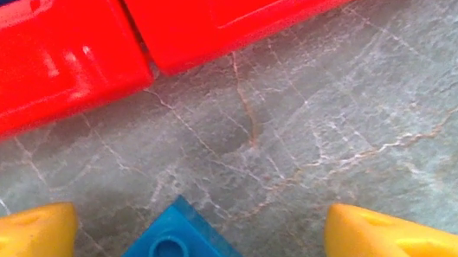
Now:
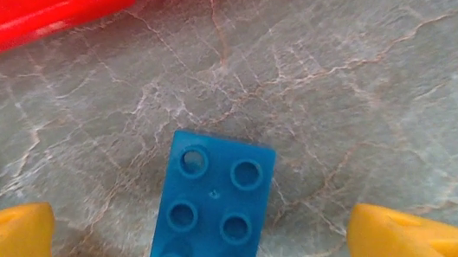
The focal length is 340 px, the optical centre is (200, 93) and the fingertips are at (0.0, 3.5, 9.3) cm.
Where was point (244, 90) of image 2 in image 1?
[281, 175]
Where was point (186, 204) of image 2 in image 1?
out of view
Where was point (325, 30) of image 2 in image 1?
[369, 101]
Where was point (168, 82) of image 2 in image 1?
[188, 168]
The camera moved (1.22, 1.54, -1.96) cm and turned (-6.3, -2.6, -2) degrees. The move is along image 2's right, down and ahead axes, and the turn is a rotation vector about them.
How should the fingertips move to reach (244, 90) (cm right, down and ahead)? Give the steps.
In image 1: (281, 175)
Lens distortion: small
With the camera's turn undone = (281, 175) rotated by (6.3, 2.6, 2) degrees = (293, 140)
Parallax in y = 140 - 90 = 50 px
Pixels from centre = 140 - 93 = 47 px
Depth = (focal length · move down - pixels from centre · move ahead) / parallax = (340 · 1.54 - 47 · (-1.96)) / 50 = (523.6 - (-92.12)) / 50 = 615.72 / 50 = 12.3 cm
Right of the camera = (x - centre x) · depth / focal length = (244 - 200) · 12.3 / 340 = 1.6 cm
Down from the camera = (y - centre y) · depth / focal length = (90 - 93) · 12.3 / 340 = -0.1 cm
Offset = (right, down, depth) - fingertips = (1.6, -0.1, 12.3) - (0.0, 3.5, 9.3) = (1.6, -3.6, 3.0) cm
Would the fingertips close on that exact spot? no
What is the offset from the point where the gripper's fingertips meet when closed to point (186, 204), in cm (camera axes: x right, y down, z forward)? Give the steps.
In image 1: out of view, so can't triangulate
Estimated depth ≈ 10.0 cm
Right of the camera = (x - centre x) · depth / focal length = (186 - 200) · 10.0 / 340 = -0.4 cm
Down from the camera = (y - centre y) · depth / focal length = (204 - 93) · 10.0 / 340 = 3.3 cm
Offset = (right, down, depth) - fingertips = (-0.4, 3.3, 10.0) - (0.0, 3.5, 9.3) = (-0.4, -0.2, 0.7) cm
Would the fingertips close on that exact spot? maybe
